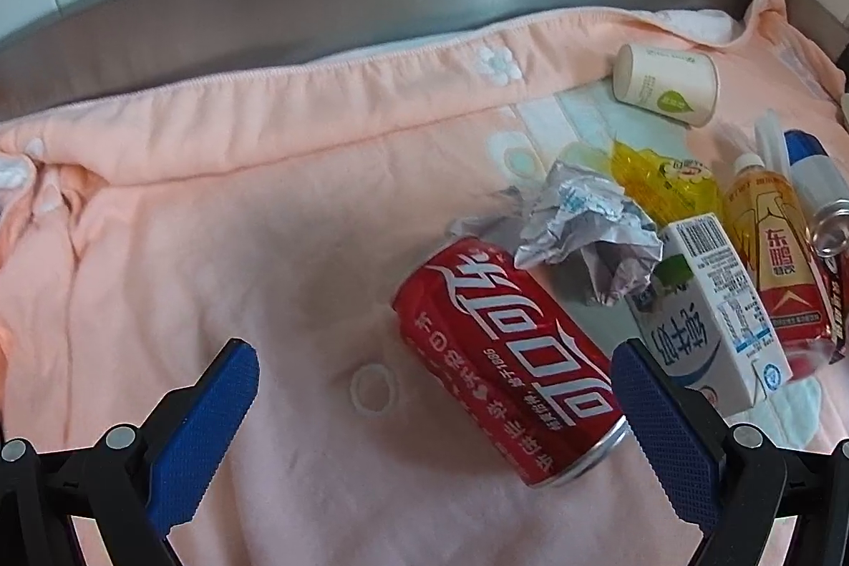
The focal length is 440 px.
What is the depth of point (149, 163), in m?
0.234
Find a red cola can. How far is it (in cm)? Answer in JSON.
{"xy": [503, 351], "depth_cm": 16.4}
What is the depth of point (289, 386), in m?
0.201
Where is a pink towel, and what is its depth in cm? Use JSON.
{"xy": [217, 259], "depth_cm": 23.3}
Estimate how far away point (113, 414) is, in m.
0.170
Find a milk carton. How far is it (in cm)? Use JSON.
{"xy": [710, 316], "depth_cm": 18.2}
